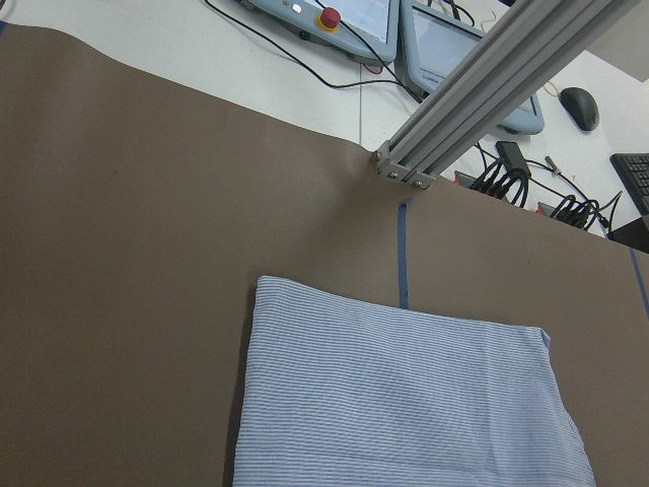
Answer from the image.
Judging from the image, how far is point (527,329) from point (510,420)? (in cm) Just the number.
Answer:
10.6
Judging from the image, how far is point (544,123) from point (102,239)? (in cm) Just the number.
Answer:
79.7
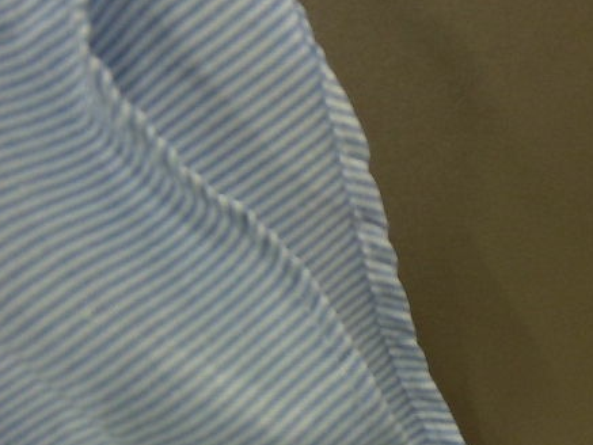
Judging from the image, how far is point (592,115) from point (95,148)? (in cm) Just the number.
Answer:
11.0
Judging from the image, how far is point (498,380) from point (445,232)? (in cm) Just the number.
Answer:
3.6
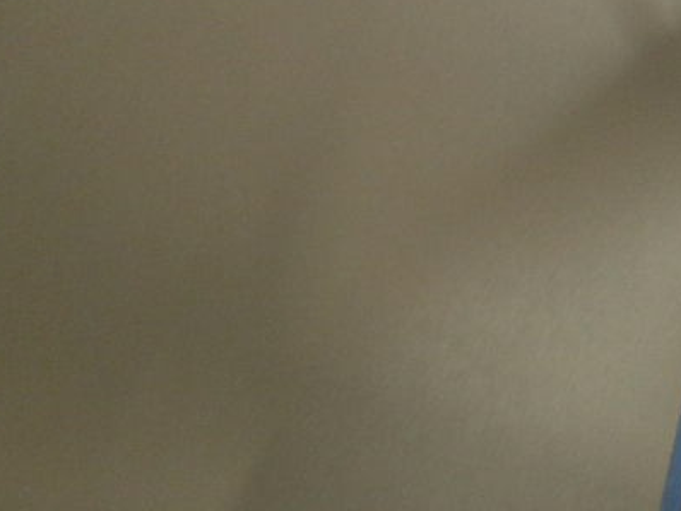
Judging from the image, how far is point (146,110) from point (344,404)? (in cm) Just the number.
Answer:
11.3
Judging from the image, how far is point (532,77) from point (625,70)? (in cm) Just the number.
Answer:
4.7
